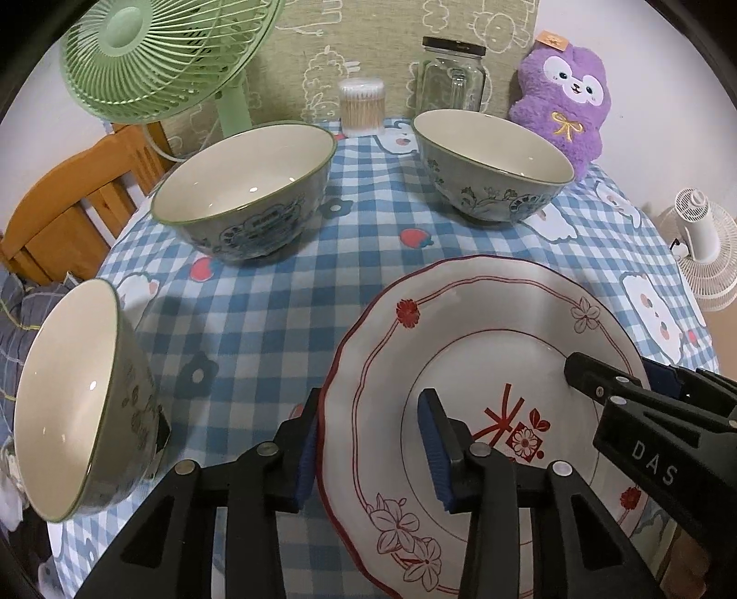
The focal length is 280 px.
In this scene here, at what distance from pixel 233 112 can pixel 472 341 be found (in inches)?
12.33

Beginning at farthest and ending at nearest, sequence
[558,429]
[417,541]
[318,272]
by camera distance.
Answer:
[318,272] → [558,429] → [417,541]

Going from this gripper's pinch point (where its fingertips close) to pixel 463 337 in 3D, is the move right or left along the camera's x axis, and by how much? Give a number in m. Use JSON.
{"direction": "right", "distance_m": 0.047}

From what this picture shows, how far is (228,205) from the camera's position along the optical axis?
0.184 meters

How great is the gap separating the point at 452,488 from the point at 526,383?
0.091m

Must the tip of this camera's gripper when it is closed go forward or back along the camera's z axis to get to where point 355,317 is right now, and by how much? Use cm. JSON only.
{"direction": "forward", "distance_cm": 3.3}

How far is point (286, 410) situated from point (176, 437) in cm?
7.2

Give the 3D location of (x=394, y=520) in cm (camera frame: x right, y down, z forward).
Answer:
(0.8, 7.5, 8.8)

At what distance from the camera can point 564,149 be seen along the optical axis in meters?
0.242

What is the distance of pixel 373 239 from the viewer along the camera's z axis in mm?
196

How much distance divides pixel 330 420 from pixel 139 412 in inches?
3.14

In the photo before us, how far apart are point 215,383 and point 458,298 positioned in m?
0.141

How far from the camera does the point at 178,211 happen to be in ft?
0.477

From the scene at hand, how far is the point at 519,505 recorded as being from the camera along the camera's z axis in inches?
2.40

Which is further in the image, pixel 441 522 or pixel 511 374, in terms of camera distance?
pixel 511 374

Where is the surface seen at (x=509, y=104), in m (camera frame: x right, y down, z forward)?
(0.208, -0.329, 0.294)

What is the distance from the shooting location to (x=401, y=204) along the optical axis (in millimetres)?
218

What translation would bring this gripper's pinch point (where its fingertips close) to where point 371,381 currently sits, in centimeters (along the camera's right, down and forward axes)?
(0.0, -1.1, -1.8)

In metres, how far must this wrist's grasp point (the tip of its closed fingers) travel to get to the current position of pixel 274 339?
0.066

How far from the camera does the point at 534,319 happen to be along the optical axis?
0.462ft

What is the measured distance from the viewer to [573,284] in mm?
133

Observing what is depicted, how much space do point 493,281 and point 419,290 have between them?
0.043 metres

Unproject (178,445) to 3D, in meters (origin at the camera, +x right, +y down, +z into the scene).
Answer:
(-0.110, 0.069, 0.122)

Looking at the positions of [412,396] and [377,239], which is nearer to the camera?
[412,396]

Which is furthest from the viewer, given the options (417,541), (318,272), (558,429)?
(318,272)

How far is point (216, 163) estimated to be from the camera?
0.554ft
